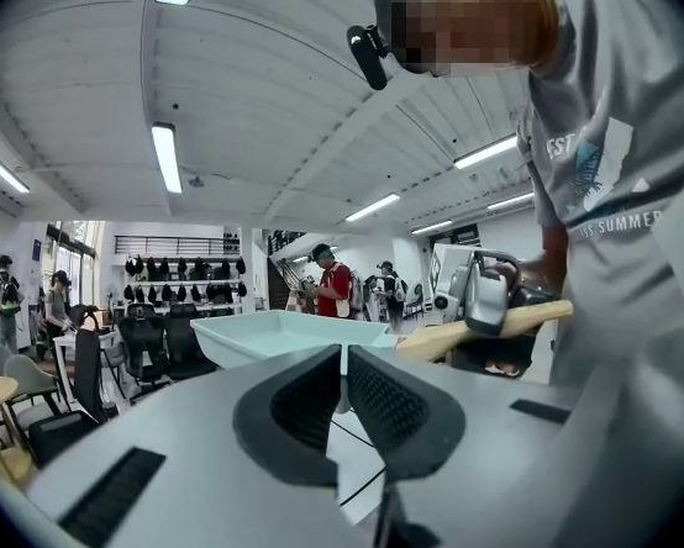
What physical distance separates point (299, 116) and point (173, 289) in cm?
293.5

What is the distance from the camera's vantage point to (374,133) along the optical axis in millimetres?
1814

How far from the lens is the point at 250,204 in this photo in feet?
10.559

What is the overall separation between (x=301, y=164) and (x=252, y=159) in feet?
2.182

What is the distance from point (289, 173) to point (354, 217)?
1.406m

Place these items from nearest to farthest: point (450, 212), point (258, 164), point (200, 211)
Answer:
point (258, 164) → point (200, 211) → point (450, 212)

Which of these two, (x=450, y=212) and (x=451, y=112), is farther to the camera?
(x=450, y=212)

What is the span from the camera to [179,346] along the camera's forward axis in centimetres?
173.7

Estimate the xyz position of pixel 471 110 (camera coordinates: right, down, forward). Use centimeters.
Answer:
(143.3, -176.7, 136.2)

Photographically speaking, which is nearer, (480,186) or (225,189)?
(225,189)

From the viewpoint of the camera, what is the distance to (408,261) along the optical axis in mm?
4816

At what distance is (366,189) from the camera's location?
3178mm

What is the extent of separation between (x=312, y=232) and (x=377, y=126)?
300.7 cm

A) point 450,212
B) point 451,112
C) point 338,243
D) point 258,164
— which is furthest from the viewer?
point 338,243

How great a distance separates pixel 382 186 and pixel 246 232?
2.825m

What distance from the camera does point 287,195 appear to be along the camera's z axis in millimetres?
2883

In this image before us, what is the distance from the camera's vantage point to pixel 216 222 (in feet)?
10.550

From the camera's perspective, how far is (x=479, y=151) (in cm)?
161.9

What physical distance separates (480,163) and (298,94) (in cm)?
288.9

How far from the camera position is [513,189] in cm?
310.6

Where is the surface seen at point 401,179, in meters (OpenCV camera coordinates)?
(1.040, -1.621, 2.907)

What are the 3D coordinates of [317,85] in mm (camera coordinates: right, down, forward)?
(-210, -1597, 1142)

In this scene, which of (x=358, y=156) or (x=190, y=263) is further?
(x=190, y=263)
